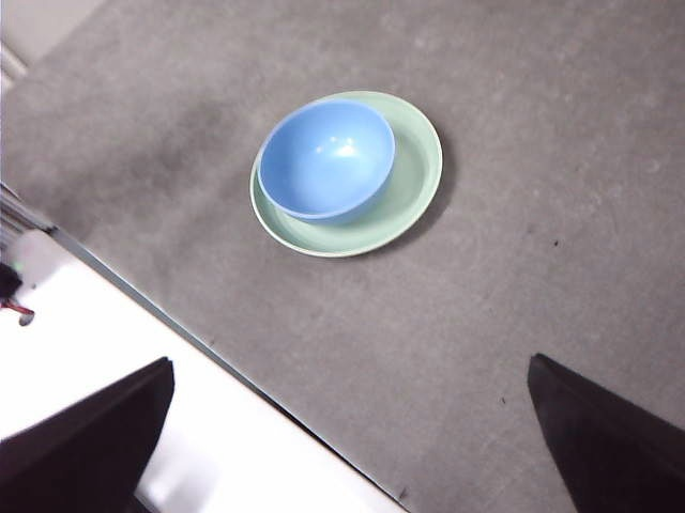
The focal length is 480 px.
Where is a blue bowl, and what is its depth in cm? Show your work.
Pixel: (329, 154)
Edges: (262, 147), (389, 173)
Size in the image = √((389 − 262)² + (173 − 147)²) = 130 px
Physical size ≈ 12.8 cm
Distance from the camera = focal length × physical size / size in the image = 480 × 12.8 / 130 = 47.3 cm
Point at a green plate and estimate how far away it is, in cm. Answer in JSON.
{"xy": [417, 168], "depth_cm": 48.6}
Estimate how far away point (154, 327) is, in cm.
48.0
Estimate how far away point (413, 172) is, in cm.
48.6
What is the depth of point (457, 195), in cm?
47.2
